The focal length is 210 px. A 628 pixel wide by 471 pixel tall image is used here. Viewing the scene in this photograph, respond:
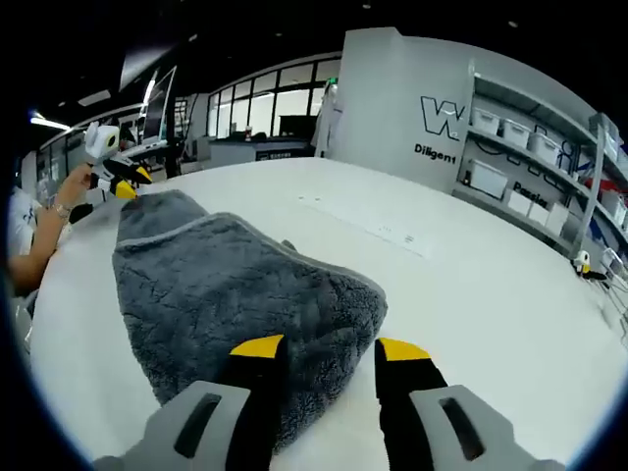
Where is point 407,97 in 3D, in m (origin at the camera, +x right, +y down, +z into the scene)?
(0.980, -1.743, 1.860)

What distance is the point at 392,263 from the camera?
25.2 centimetres

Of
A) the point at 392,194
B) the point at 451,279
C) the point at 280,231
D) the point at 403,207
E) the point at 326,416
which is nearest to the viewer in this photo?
the point at 326,416

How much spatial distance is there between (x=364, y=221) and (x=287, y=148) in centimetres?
220.2

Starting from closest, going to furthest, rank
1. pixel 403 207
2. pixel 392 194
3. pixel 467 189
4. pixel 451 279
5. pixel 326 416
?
pixel 326 416
pixel 451 279
pixel 403 207
pixel 392 194
pixel 467 189

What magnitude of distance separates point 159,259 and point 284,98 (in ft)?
14.476

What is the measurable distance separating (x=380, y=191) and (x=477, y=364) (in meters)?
0.504

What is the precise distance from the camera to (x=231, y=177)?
539 millimetres

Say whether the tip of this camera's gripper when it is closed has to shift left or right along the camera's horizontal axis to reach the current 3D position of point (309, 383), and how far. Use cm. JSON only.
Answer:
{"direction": "left", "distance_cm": 2.0}

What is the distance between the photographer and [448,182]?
1.990 metres

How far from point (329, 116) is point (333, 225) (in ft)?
7.792

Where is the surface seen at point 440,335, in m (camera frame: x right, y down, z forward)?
(0.106, 0.084, 0.157)

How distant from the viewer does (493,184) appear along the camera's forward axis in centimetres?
143.6

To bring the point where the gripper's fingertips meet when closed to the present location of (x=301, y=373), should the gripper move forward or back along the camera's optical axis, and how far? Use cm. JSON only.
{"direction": "back", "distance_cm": 2.8}

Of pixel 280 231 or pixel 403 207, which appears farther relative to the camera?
pixel 403 207

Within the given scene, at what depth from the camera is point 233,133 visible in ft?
7.288

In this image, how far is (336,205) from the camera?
0.407 metres

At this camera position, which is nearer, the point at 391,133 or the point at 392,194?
the point at 392,194

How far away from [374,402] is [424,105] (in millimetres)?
2668

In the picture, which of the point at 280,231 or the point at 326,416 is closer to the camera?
the point at 326,416

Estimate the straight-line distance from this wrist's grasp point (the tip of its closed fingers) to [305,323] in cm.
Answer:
2.4

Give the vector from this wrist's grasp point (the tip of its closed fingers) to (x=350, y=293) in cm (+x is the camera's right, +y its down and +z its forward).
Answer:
(0.7, -2.1, 1.4)

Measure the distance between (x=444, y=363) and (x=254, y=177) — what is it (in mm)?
594

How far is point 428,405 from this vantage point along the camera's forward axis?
0.048 meters

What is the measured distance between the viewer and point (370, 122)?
7.242ft

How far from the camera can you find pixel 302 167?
745mm

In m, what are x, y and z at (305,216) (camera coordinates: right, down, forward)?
(-0.032, -0.047, 0.346)
